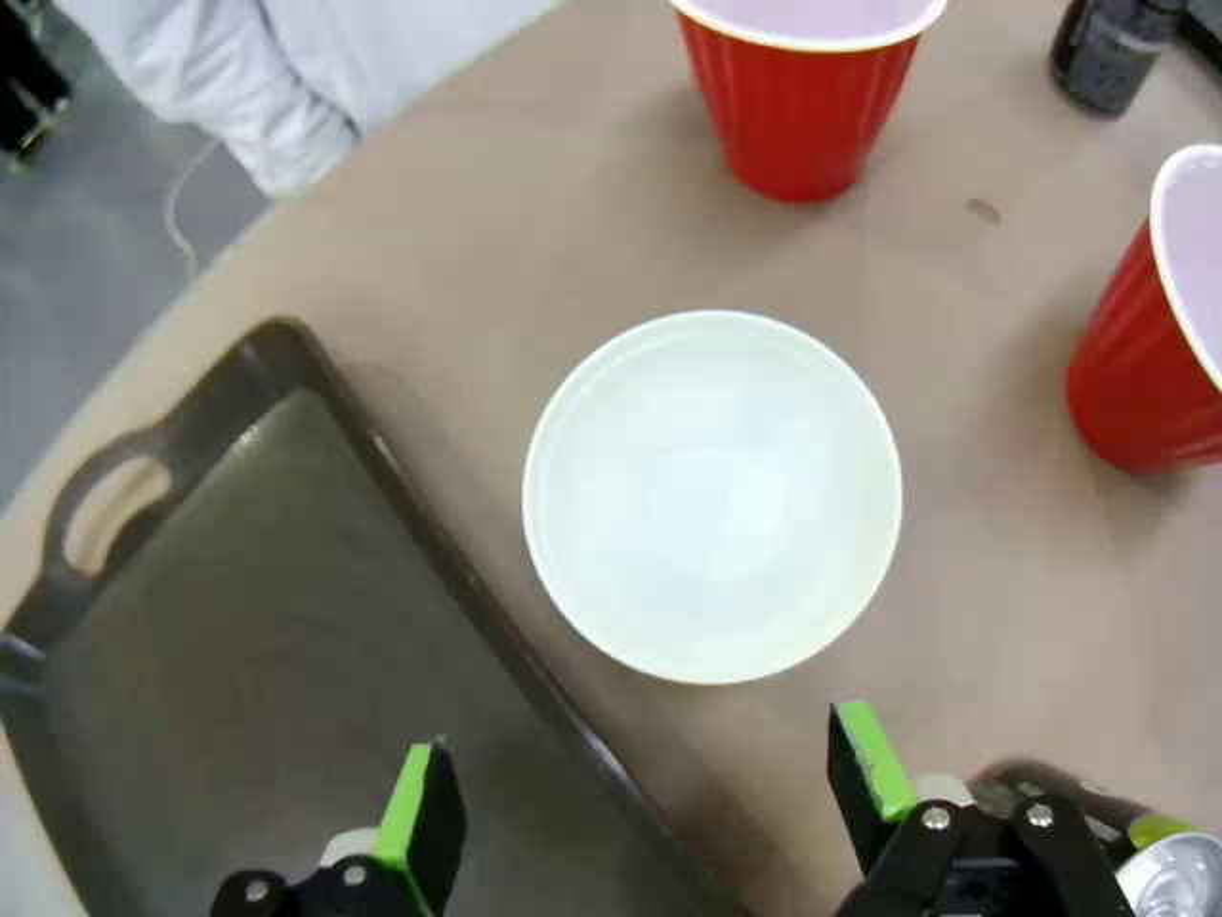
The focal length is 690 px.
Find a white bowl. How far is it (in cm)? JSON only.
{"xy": [711, 497], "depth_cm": 20.6}
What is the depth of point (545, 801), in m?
0.227
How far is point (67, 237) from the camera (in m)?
1.592
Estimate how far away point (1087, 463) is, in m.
0.223
